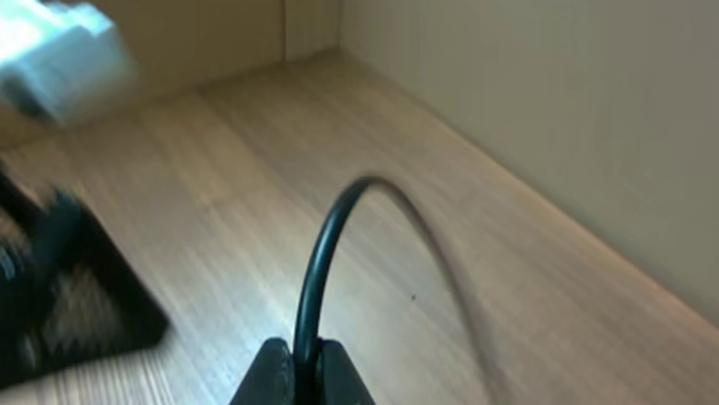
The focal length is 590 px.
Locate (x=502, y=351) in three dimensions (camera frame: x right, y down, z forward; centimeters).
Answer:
(13.9, 14.6, 60.5)

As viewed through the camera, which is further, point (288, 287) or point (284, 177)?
point (284, 177)

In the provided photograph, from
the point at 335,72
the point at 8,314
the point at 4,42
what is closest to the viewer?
the point at 8,314

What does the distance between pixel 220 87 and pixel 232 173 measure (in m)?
0.216

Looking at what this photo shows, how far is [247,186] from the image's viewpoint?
0.755 m

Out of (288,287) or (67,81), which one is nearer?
(67,81)

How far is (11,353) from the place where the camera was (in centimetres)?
17.3

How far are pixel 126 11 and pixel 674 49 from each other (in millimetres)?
671

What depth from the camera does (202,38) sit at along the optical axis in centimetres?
86.9

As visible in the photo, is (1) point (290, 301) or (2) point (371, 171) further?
(2) point (371, 171)

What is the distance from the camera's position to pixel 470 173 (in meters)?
0.798

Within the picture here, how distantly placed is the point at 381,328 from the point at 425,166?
268 mm

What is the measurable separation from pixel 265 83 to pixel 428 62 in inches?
10.51

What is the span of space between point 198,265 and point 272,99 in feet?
1.115

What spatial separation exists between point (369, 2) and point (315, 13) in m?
0.101

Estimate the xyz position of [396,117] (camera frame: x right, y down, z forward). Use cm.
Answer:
(5.3, -12.8, 87.9)

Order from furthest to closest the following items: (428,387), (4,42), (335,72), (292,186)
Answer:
(335,72), (292,186), (428,387), (4,42)

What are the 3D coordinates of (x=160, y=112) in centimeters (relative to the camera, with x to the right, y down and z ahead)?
(-30.5, -13.7, 86.2)

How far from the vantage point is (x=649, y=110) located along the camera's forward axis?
0.613 meters

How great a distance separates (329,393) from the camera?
74mm

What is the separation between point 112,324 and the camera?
0.651 feet

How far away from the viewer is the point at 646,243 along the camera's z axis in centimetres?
68.7

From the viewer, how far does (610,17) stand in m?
0.601
